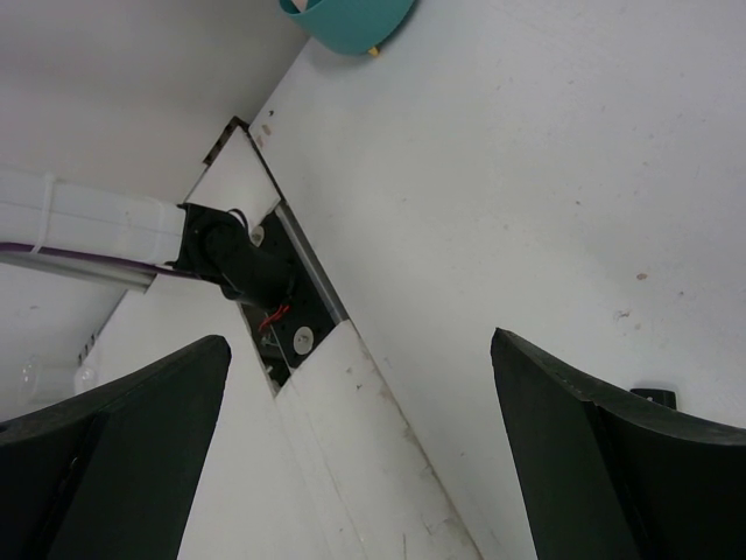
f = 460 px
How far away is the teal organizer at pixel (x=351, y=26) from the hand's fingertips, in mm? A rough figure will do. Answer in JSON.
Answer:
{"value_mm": 427}
